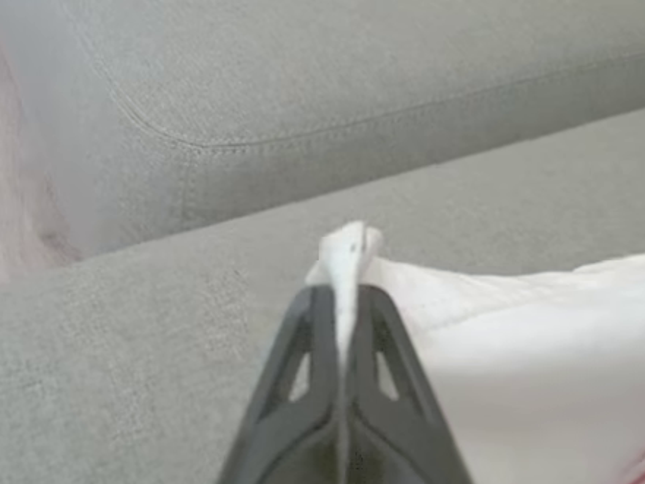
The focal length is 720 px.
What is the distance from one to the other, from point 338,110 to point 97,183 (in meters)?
0.188

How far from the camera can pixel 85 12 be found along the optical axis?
623 mm

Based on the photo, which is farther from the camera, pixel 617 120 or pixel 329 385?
pixel 617 120

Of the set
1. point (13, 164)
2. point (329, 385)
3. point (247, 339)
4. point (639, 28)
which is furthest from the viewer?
point (13, 164)

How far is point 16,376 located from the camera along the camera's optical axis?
0.817 ft

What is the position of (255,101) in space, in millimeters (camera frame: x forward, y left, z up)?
(484, 45, 94)

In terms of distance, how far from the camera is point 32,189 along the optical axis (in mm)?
1014

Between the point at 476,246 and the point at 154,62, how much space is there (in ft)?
1.062

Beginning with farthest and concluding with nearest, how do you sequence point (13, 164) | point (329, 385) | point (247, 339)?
point (13, 164), point (247, 339), point (329, 385)

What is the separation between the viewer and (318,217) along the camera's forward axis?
332mm

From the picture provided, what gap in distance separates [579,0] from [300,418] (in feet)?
2.075

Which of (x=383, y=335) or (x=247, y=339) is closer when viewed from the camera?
(x=383, y=335)

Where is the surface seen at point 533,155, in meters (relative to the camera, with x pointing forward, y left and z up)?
(0.371, -0.110, 0.045)

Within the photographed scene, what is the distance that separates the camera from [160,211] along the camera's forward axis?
47.6 centimetres

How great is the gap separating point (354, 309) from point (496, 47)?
0.499 metres

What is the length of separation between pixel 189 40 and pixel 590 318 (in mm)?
462

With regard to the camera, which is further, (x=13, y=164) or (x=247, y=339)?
(x=13, y=164)

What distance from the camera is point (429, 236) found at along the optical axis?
308 mm

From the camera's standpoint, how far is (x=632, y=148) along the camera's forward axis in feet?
1.217

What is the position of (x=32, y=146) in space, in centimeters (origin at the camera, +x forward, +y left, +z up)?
(111.0, 44.5, 14.6)

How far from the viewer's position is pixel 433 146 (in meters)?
0.512

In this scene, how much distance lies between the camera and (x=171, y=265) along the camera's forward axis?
302mm
